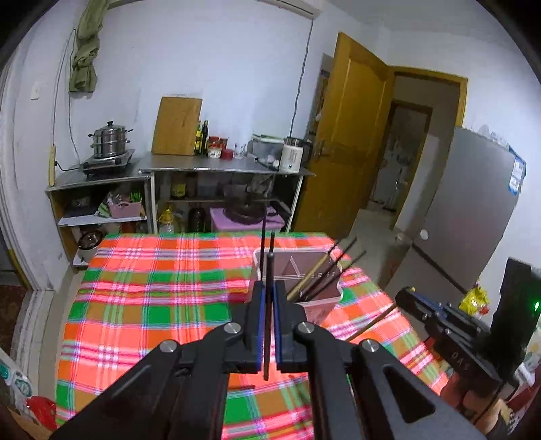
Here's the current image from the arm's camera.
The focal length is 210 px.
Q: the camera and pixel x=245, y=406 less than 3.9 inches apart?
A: No
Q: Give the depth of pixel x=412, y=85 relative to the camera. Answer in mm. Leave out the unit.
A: 1936
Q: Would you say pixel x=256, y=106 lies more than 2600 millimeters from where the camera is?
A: No
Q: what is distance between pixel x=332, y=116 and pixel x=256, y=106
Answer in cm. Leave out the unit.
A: 59.9
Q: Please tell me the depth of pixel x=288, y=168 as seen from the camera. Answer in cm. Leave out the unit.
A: 136.6
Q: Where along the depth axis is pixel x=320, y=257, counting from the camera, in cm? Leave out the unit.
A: 38.1
